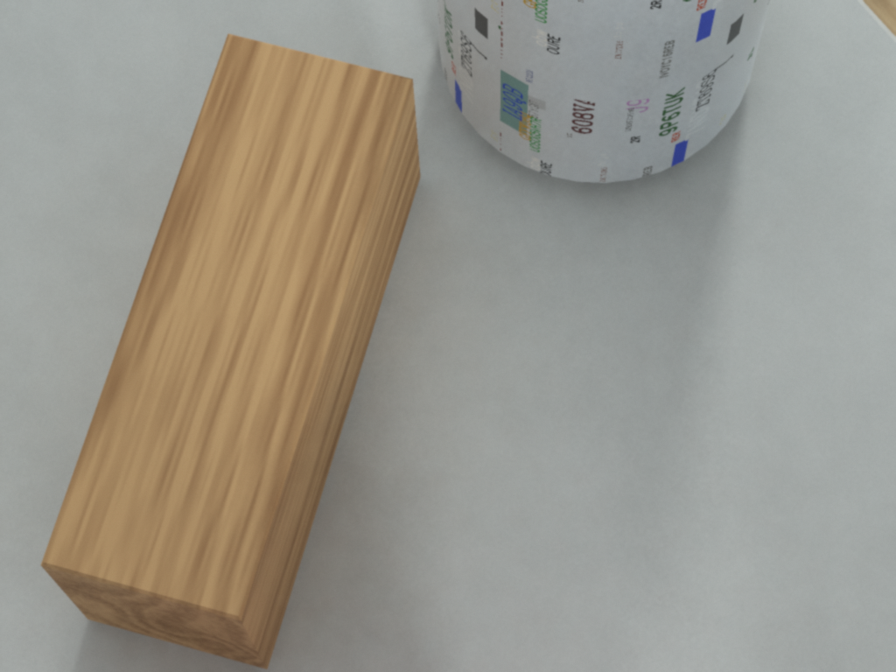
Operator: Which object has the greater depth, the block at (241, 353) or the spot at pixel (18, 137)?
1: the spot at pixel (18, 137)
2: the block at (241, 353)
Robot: 1
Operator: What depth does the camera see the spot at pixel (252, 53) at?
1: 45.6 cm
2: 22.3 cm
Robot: 1
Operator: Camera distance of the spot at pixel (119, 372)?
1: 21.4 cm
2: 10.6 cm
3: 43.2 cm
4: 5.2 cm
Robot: 3
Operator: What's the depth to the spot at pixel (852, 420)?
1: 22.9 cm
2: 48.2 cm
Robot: 2
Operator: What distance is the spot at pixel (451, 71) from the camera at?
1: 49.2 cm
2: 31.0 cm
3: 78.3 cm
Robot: 1
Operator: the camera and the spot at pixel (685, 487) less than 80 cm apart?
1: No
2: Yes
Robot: 2
